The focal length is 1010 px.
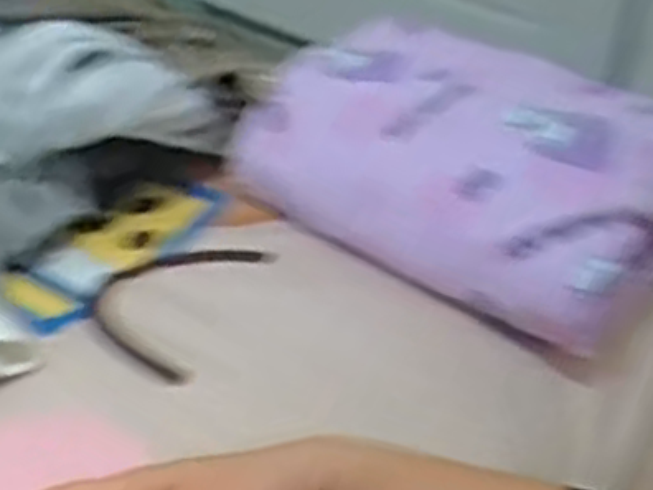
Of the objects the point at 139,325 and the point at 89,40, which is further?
the point at 89,40

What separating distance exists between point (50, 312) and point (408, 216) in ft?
0.817

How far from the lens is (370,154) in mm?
702

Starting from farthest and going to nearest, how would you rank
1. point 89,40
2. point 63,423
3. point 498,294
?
point 89,40 → point 498,294 → point 63,423

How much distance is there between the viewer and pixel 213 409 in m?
0.609

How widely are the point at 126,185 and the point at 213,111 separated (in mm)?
87

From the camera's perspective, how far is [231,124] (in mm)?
762

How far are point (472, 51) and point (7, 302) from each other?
38.5cm

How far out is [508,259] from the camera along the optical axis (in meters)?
0.628

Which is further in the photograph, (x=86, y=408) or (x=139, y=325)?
(x=139, y=325)

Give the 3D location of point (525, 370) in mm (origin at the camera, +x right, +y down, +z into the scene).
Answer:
(129, 81, 655)

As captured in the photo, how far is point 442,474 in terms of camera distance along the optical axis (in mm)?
469

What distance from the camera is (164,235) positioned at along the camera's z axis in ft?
2.487

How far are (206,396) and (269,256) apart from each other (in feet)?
0.469

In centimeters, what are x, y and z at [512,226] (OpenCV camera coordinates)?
(11.6, -1.1, 63.0)

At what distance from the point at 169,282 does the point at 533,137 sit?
10.56 inches

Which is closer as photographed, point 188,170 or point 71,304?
point 71,304

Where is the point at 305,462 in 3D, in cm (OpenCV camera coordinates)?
(-0.9, 9.8, 45.3)

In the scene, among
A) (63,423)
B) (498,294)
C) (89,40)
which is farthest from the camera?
(89,40)

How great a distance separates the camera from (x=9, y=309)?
0.639 m

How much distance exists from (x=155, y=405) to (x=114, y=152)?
0.219 m

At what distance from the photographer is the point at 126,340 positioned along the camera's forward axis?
0.638 m

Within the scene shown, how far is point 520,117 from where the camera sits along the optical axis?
0.669 meters
